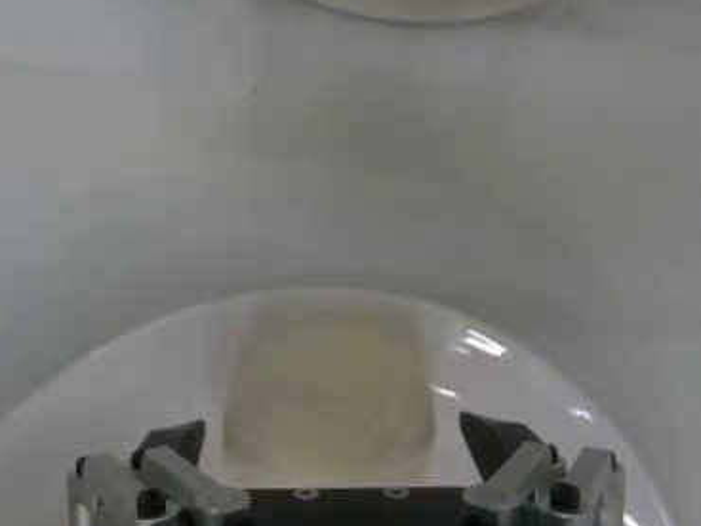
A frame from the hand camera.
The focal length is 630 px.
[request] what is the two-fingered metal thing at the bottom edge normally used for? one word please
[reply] grasping
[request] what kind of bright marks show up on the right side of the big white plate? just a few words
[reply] shiny white light reflections
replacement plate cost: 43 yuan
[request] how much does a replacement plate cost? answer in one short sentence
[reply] a replacement plate costs 43 yuan.
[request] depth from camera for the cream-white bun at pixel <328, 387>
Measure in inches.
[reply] 9.4
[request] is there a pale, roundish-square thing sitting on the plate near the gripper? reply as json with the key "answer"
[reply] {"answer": "yes"}
